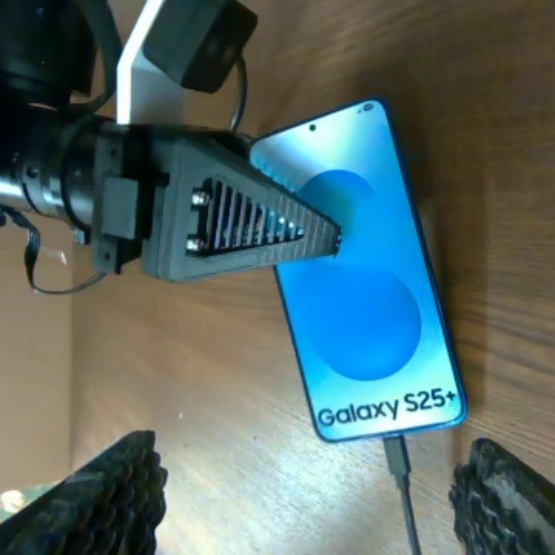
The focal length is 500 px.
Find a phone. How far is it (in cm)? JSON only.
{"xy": [358, 293], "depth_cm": 23.9}
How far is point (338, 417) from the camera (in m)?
0.243
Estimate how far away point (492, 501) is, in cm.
8.1
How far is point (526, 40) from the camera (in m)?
0.213
